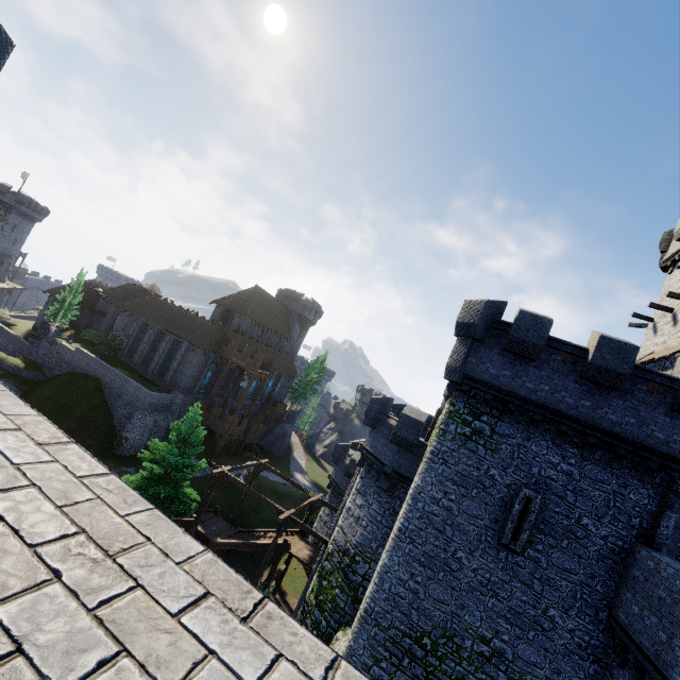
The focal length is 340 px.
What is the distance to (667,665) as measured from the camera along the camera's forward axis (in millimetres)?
9047

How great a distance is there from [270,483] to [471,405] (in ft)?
122

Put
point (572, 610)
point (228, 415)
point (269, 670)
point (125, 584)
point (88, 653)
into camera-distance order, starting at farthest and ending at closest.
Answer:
1. point (228, 415)
2. point (572, 610)
3. point (125, 584)
4. point (269, 670)
5. point (88, 653)

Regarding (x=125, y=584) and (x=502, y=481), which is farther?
(x=502, y=481)

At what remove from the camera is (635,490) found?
12734 mm

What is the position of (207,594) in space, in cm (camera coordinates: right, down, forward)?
(-55, 106, 141)

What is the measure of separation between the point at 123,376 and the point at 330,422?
163 ft

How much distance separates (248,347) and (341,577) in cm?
2748

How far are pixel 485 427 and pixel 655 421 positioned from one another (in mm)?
5872

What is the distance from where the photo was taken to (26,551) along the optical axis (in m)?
1.23

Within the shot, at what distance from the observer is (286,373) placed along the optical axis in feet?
200

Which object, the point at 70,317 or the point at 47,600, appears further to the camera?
the point at 70,317

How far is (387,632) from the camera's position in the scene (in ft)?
46.2

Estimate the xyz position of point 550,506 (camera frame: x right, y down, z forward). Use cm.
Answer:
(831, 655, 1340)

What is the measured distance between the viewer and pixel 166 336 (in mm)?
42531

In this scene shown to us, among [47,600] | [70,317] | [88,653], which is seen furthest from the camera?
[70,317]

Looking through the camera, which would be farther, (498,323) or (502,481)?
(498,323)

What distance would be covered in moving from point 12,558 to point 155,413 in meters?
40.7

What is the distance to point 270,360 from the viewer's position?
43281mm

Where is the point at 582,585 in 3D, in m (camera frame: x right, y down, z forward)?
(8.98, 9.09, 12.57)

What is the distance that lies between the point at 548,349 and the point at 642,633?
9394 millimetres

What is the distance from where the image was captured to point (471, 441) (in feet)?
48.4

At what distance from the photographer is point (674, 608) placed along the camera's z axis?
957 centimetres
